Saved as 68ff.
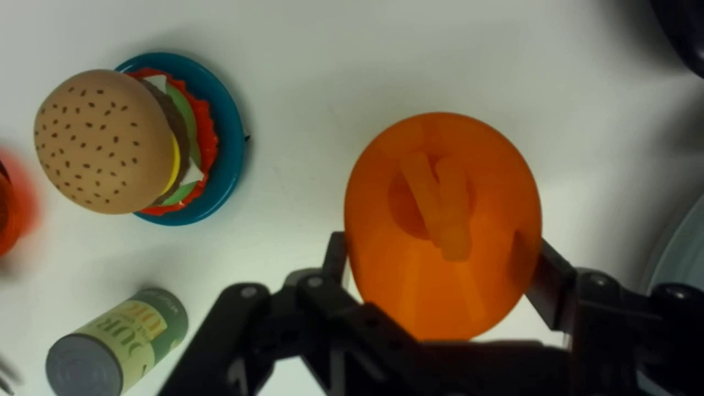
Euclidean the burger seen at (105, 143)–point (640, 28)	254mm.
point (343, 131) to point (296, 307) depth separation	109mm.
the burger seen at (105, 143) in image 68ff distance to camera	177mm.
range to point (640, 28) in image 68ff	195mm.
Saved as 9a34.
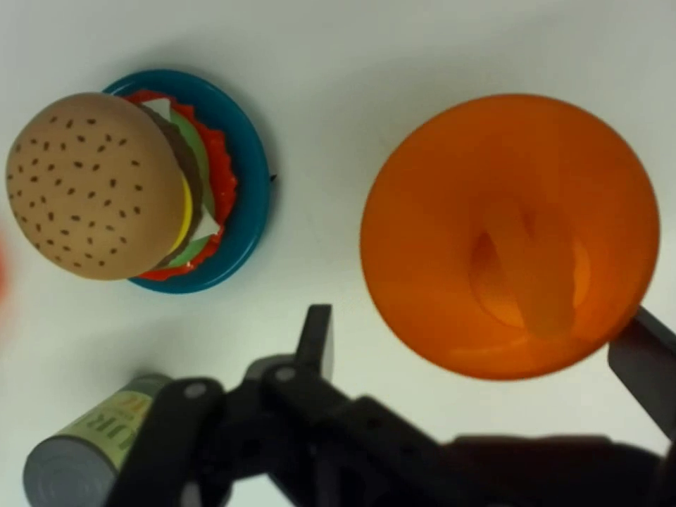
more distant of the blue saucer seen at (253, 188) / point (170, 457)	The blue saucer seen at (253, 188).
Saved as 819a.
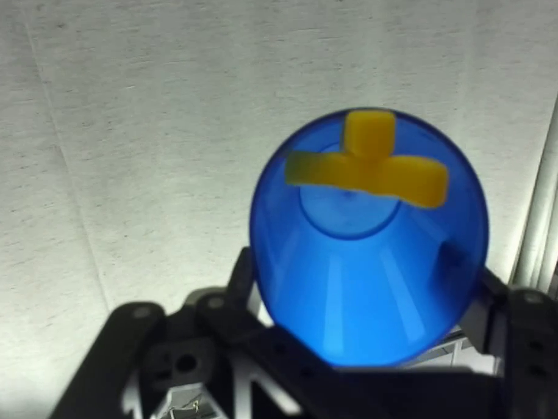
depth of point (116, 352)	97mm.
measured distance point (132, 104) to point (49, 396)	896mm.
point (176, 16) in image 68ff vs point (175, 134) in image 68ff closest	Point (175, 134) in image 68ff.
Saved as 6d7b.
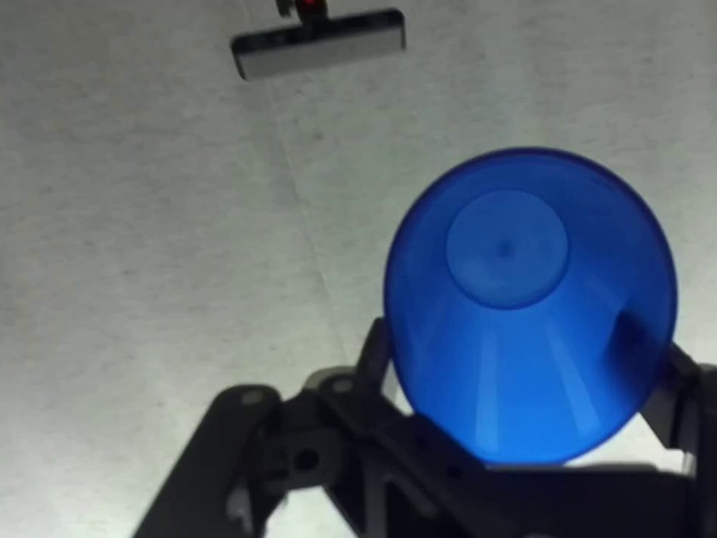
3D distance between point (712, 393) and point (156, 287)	1132mm.
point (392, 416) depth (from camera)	104mm.
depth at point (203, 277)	1123mm.
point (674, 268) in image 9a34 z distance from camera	202mm.
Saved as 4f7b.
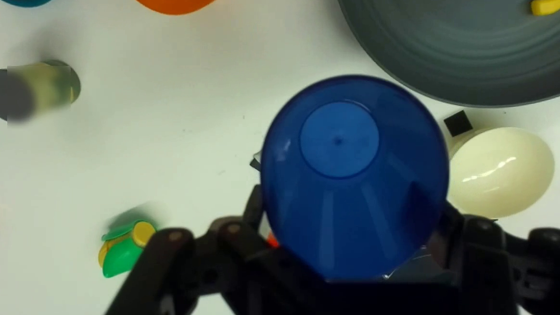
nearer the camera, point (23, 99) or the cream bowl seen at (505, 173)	Point (23, 99).
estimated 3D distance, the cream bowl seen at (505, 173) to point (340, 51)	188mm.
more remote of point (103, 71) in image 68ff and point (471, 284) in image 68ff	Point (103, 71) in image 68ff.
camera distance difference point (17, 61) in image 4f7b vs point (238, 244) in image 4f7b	216mm.
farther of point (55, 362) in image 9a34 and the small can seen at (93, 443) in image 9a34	Point (55, 362) in image 9a34.
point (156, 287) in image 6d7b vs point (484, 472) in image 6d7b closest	Point (484, 472) in image 6d7b.
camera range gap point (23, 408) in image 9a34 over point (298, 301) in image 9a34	48mm.
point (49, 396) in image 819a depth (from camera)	1281mm.
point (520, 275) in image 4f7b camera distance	115mm.
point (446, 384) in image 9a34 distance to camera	233mm.
